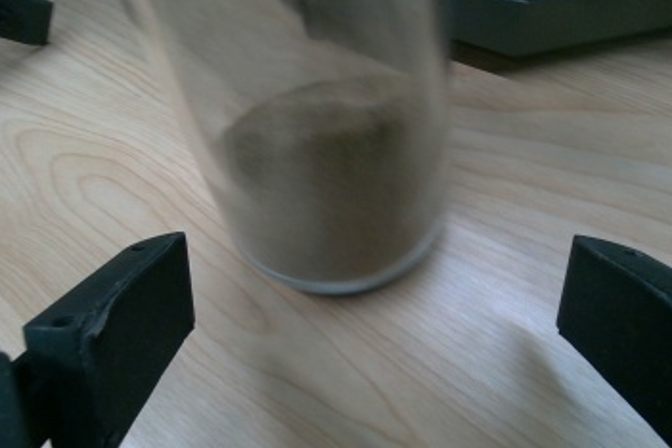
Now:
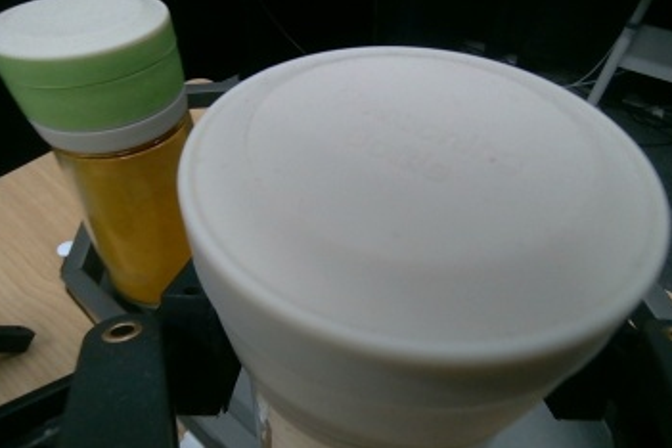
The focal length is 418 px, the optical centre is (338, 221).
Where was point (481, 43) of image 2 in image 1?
out of view
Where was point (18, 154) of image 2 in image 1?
out of view
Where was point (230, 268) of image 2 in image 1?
out of view
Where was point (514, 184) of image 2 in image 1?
out of view
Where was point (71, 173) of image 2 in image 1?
out of view
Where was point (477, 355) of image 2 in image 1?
out of view
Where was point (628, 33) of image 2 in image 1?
out of view
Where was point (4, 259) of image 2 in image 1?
out of view
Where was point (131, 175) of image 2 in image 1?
out of view
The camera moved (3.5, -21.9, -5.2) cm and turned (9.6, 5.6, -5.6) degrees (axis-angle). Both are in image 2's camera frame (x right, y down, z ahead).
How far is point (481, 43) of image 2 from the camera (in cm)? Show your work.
Match in image 1: out of view, so can't triangulate
Depth by eye ~ 255.2 cm
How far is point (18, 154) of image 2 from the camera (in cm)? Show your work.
Match in image 1: out of view, so can't triangulate
Depth by eye ~ 65.1 cm
